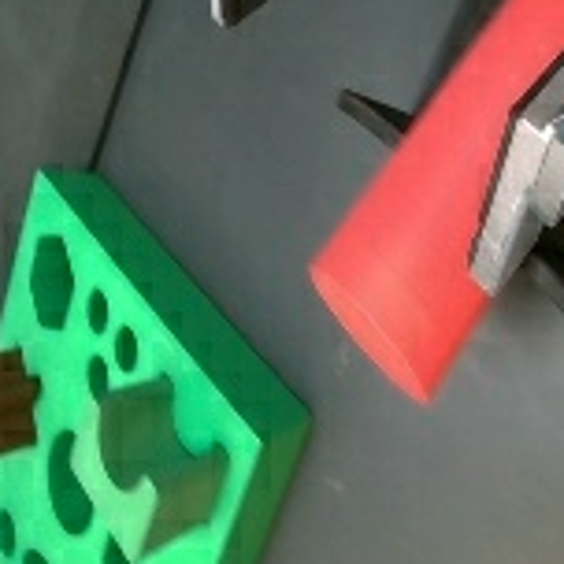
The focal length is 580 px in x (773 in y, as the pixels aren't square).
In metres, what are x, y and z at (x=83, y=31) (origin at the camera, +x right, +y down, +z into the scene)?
(-0.139, -0.133, 0.409)

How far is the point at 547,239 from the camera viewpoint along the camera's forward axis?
0.811 feet

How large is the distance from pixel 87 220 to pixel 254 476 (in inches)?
6.88

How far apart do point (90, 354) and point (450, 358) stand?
0.265m

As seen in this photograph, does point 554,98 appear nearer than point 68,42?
Yes

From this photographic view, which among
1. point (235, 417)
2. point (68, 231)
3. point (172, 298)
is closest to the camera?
point (235, 417)

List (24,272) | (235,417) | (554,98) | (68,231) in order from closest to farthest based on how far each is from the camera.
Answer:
(554,98), (235,417), (68,231), (24,272)

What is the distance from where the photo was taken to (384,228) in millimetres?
191

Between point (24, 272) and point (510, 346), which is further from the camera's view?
point (24, 272)

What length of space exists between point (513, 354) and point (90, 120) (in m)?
0.321

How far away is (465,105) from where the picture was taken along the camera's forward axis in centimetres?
19.9

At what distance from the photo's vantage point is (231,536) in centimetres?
32.6

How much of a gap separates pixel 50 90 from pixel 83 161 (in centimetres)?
4.5

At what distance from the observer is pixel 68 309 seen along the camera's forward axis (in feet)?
1.437

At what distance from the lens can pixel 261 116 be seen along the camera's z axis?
35.7 centimetres

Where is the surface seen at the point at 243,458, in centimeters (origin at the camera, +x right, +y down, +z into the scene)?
(-2.0, 6.9, 31.2)

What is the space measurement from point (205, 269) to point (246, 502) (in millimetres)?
121

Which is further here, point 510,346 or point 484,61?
point 510,346

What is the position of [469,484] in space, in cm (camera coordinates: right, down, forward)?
(9.4, 7.6, 29.0)

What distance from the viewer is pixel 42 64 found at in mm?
414

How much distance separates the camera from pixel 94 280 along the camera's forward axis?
37.9 cm

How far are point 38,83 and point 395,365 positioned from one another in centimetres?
33.4

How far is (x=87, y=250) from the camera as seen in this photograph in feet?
1.257
